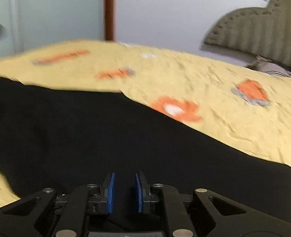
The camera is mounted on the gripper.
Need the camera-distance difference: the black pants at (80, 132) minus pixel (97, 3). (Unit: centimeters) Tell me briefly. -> Estimated -108cm.
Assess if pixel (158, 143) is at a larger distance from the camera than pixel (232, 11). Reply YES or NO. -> NO.
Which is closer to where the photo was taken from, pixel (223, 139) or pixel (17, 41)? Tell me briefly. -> Closer: pixel (223, 139)
